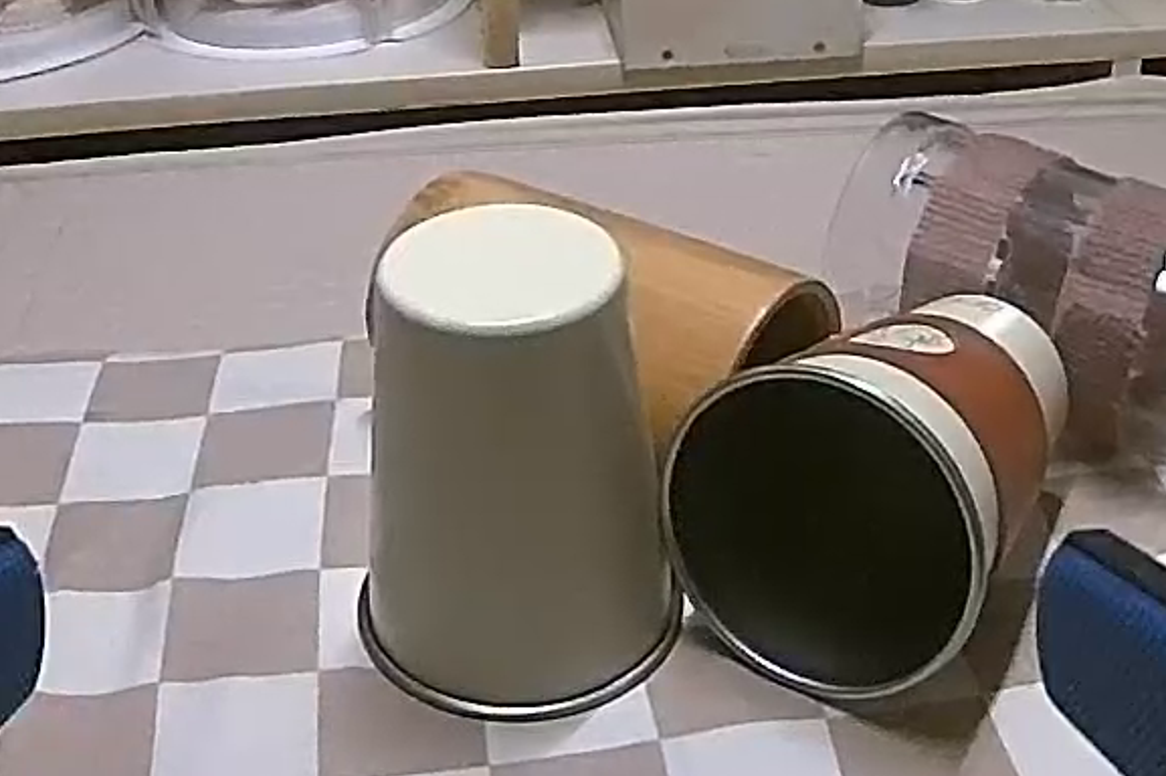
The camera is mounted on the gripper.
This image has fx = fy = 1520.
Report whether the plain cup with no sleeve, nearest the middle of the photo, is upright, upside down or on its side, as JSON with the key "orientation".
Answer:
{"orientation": "upside down"}
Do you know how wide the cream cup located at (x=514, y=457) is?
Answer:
0.068 m.
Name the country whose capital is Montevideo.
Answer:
Montevideo is the capital of Uruguay.
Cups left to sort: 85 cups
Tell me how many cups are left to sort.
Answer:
There are 85 cups left to sort.
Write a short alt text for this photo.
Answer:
Assorted cups on a checkered cloth
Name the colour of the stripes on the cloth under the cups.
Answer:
The cloth has no stripes; it has a checkered pattern of white and greyish-brown squares.
